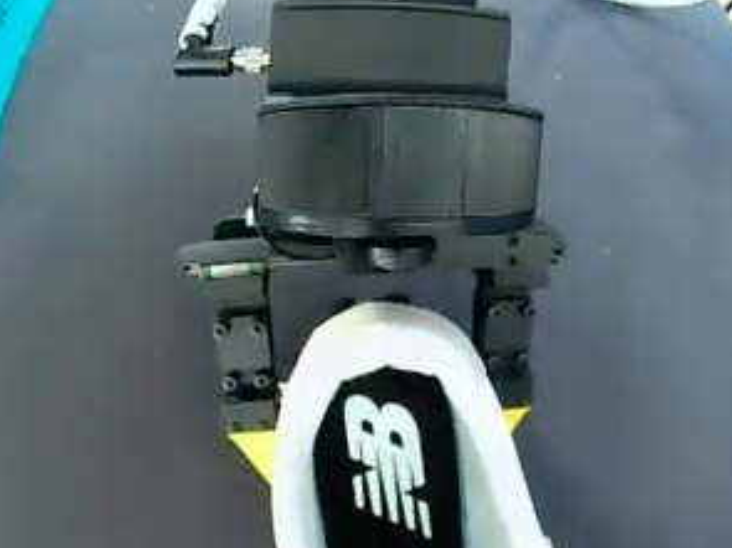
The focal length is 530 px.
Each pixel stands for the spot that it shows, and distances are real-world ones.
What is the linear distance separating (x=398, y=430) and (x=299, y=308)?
95 mm

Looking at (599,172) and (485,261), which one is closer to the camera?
(485,261)

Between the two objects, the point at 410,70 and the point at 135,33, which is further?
the point at 135,33

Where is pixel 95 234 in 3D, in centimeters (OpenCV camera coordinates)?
(-15.8, -3.0, 27.8)

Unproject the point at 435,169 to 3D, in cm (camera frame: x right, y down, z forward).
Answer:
(1.3, -2.1, 10.2)

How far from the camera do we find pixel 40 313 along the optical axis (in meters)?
0.259

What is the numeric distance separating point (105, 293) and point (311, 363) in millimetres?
171

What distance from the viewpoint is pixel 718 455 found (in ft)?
0.801

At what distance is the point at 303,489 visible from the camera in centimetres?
16.4

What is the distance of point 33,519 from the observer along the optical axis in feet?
0.712

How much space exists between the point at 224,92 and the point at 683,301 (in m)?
0.316

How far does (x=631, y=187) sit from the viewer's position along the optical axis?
12.17 inches

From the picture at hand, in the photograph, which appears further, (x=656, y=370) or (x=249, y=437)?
(x=656, y=370)

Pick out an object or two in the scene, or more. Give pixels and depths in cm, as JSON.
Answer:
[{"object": "black insole", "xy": [393, 489], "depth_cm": 18.6}]

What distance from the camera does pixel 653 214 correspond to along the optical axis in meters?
0.303

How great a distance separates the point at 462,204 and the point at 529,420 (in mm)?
180

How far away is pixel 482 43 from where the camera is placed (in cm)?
13.8

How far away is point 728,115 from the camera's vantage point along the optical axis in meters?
0.351
